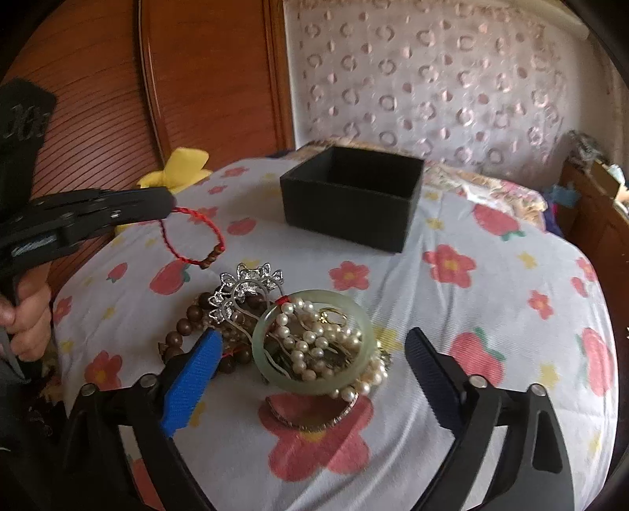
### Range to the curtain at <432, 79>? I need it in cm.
It's 126.3 cm away.

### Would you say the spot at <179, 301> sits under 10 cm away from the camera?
No.

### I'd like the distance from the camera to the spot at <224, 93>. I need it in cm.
It's 80.8 cm away.

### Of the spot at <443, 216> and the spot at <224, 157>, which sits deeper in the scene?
The spot at <224, 157> is further.

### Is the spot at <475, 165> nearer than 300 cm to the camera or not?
Yes.

